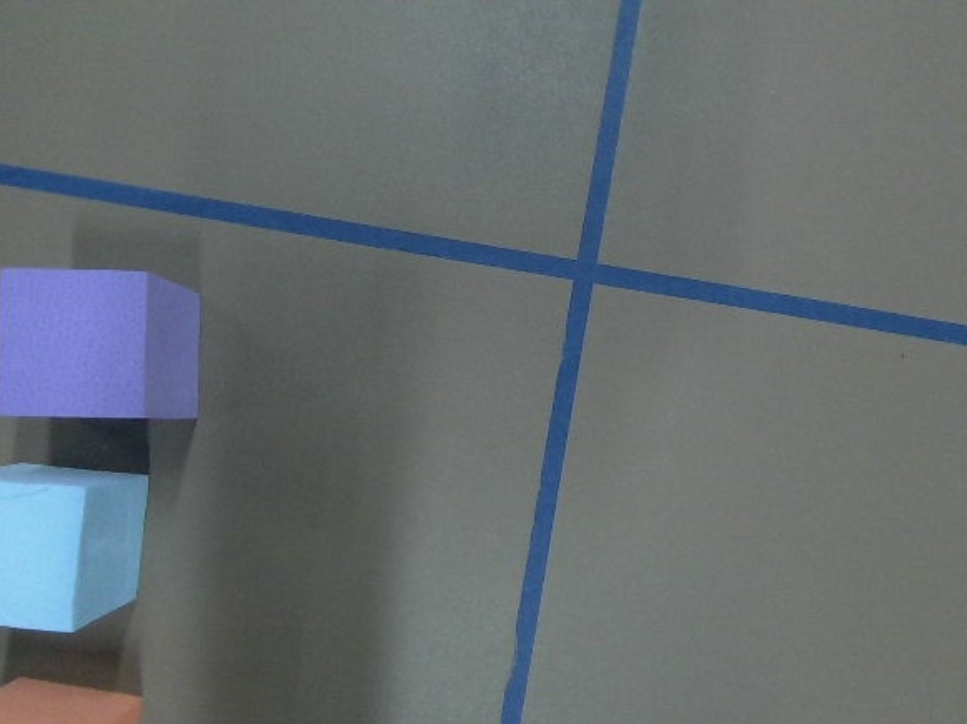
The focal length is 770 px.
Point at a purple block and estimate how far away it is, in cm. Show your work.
Pixel: (95, 342)
Endpoints: (96, 416), (99, 269)
Apparent span = sqrt((99 - 96)**2 + (416 - 269)**2) = 147 px
True span ~ 6.0 cm
Distance from the camera = focal length * true span / apparent span = 770 * 6.0 / 147 = 31.4 cm
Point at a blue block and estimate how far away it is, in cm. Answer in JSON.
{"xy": [55, 533], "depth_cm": 30.9}
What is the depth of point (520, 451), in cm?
38.3
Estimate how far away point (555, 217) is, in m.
0.385
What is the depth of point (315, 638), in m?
0.379
